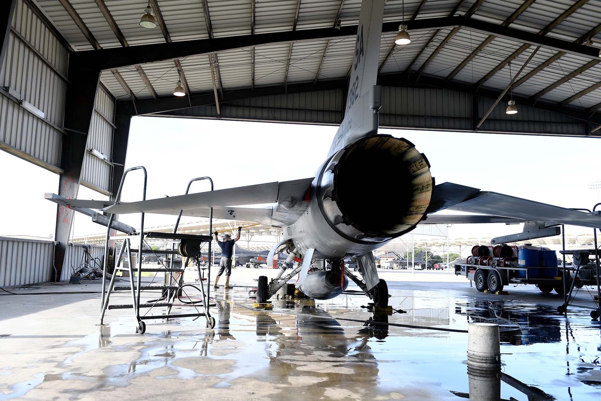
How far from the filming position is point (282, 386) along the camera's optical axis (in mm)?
2984

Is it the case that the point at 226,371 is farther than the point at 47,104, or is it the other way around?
the point at 47,104

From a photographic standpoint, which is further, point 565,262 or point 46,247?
point 46,247

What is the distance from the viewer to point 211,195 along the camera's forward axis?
478cm

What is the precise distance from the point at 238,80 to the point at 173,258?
12994 millimetres

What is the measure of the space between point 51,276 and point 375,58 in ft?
43.2

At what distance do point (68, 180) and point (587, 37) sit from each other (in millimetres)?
18356

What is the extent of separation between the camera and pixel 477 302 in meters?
9.67

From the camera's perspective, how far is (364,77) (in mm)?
4820

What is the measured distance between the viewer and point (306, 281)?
6.09m

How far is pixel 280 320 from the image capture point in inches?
247

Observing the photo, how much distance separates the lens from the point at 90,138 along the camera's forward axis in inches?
630

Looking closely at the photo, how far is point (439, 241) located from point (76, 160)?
40096 millimetres

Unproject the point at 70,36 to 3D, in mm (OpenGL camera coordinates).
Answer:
(-7440, 5290, -13305)

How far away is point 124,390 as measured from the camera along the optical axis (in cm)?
282

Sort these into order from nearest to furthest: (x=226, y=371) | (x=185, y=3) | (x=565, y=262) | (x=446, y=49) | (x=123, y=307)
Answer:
(x=226, y=371)
(x=123, y=307)
(x=565, y=262)
(x=185, y=3)
(x=446, y=49)

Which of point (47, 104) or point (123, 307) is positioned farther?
point (47, 104)

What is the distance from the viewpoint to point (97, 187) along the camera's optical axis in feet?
55.2

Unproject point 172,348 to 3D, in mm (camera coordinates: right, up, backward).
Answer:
(-1265, -1465, -4074)

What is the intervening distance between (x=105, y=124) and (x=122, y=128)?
40.1 inches

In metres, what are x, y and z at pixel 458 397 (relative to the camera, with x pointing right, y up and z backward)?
(1.08, -1.35, -2.82)

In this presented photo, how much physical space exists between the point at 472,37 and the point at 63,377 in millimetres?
17375

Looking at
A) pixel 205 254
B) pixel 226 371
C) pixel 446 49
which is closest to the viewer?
pixel 226 371
